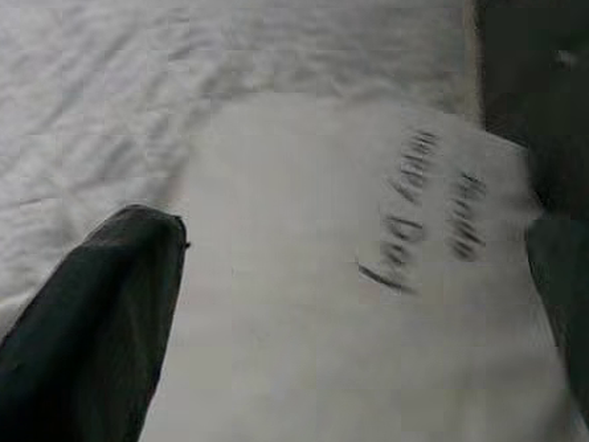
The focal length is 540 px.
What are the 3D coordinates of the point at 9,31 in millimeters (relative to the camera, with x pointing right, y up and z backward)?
(-367, 246, -702)

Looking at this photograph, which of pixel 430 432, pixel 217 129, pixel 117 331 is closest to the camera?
pixel 117 331

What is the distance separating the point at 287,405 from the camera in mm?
258

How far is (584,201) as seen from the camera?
14.87 inches

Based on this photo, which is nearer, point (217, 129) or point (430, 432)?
point (430, 432)

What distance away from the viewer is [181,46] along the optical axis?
0.727 meters

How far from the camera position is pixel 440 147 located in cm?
38.8

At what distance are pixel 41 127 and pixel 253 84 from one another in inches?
9.97

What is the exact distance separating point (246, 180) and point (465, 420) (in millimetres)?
202

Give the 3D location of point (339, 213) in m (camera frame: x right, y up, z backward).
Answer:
(0.028, 0.005, -0.331)

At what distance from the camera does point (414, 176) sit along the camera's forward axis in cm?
35.7

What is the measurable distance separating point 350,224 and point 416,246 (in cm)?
4.1

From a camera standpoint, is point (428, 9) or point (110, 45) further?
point (428, 9)

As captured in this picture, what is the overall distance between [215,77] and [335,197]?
0.409 m

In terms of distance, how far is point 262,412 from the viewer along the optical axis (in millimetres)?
254

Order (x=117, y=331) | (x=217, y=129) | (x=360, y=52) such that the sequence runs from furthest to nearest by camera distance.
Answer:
(x=360, y=52) → (x=217, y=129) → (x=117, y=331)

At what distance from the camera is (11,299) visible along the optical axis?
18.02 inches

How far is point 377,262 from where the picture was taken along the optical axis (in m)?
0.305

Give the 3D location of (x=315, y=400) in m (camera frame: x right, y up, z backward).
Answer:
(0.010, -0.084, -0.259)

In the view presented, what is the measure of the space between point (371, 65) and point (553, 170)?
1.240 feet

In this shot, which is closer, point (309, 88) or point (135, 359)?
point (135, 359)

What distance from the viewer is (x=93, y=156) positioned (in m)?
0.573

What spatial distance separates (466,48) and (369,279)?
635mm
